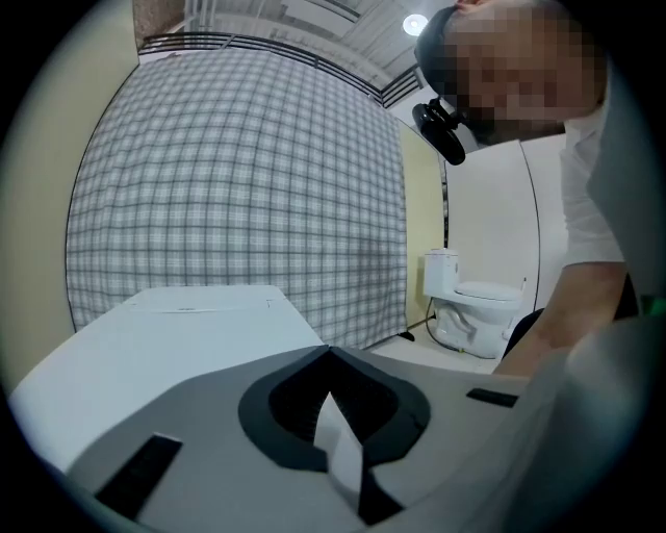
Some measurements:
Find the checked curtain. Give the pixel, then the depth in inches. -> (239, 187), 18.4 inches
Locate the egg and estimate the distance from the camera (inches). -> I can't see the egg here.
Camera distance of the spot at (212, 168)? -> 16.1 inches
